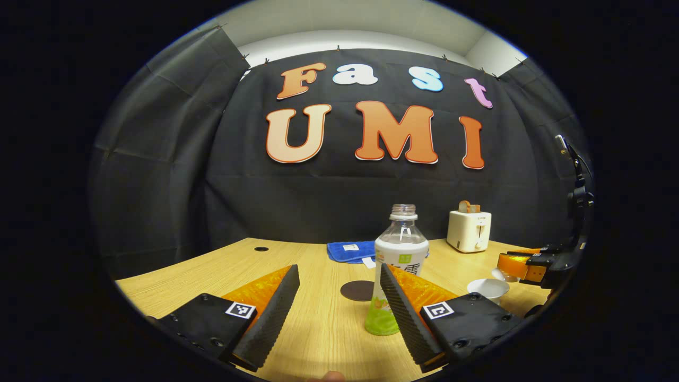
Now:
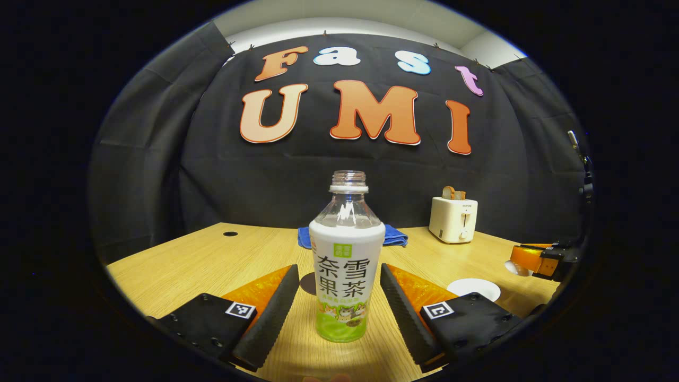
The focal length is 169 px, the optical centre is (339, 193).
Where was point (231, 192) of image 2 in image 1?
[260, 209]
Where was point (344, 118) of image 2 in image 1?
[367, 139]
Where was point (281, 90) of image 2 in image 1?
[305, 110]
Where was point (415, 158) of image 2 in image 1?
[433, 176]
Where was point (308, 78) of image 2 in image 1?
[330, 98]
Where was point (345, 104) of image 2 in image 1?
[367, 126]
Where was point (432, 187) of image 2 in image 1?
[449, 201]
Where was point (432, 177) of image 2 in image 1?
[449, 192]
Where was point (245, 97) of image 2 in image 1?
[269, 116]
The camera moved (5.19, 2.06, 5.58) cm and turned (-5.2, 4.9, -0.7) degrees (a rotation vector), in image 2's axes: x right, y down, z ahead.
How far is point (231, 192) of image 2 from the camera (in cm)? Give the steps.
In image 1: (260, 209)
Lens distortion: too large to triangulate
Depth ≈ 70.3 cm
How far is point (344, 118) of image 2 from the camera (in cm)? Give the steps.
In image 1: (367, 139)
Lens distortion: too large to triangulate
Depth ≈ 66.7 cm
